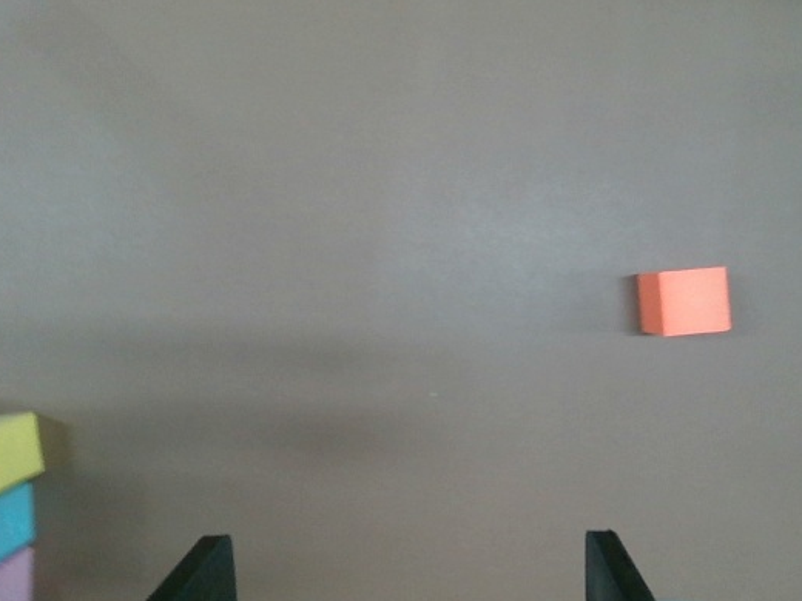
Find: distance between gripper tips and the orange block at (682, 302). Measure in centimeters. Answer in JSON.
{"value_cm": 44.4}
